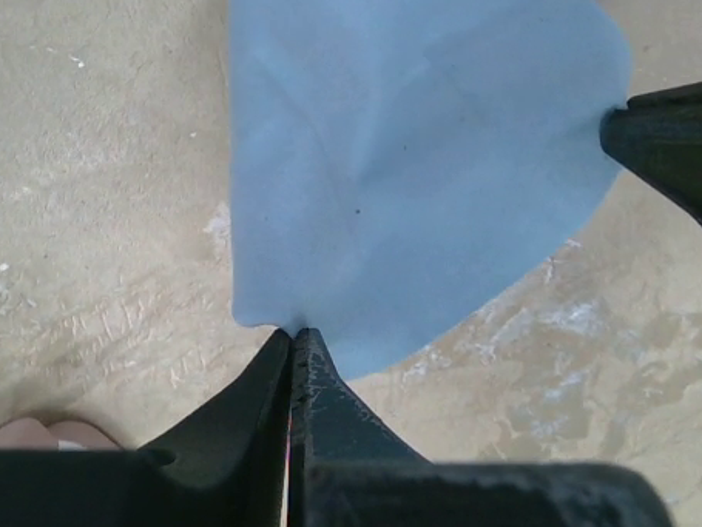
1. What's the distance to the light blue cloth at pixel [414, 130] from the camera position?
201 mm
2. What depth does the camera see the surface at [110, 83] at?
189 mm
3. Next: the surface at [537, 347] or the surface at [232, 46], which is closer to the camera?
The surface at [232, 46]
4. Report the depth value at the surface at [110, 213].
206 mm
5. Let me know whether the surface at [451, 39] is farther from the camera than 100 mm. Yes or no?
Yes
